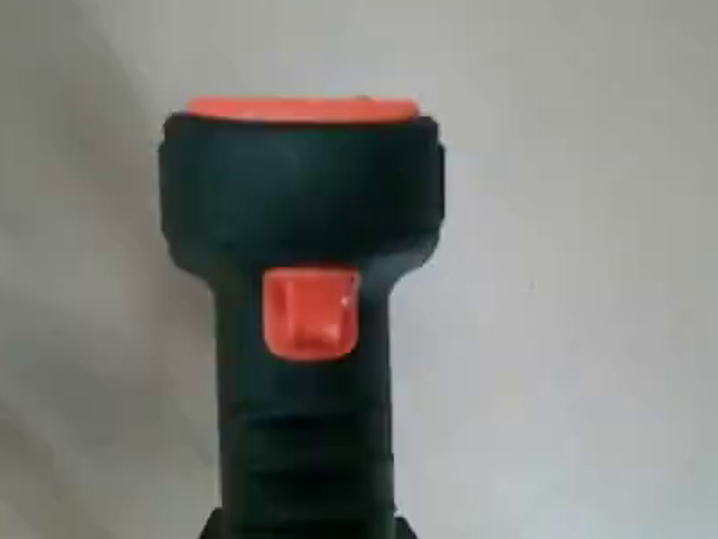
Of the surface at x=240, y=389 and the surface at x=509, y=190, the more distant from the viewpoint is the surface at x=509, y=190.
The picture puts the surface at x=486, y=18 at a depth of 281 mm.
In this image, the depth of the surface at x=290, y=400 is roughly 114 mm.
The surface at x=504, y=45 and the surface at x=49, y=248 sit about 204 mm from each other.
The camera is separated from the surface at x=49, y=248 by 286 mm.
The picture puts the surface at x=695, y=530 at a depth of 478 mm.
